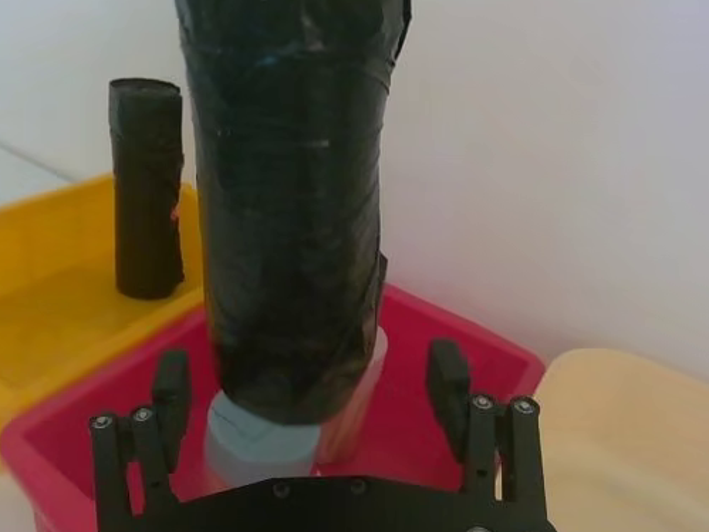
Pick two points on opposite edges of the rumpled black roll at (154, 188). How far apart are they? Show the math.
True size ≈ 4.5 cm
Opposite edges: (114, 189), (180, 188)
Size in pixels = √((180 - 114)² + (189 - 188)²) = 66 px
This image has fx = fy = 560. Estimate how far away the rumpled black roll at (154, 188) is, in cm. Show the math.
Distance = focal length × true size / size in pixels = 560 × 4.5 / 66 = 38.2 cm
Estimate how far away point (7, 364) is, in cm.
36.0
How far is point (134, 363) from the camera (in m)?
0.28
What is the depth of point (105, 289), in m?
0.44
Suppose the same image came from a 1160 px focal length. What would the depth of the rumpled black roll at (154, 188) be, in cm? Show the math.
Distance = focal length × true size / size in pixels = 1160 × 4.5 / 66 = 79.1 cm
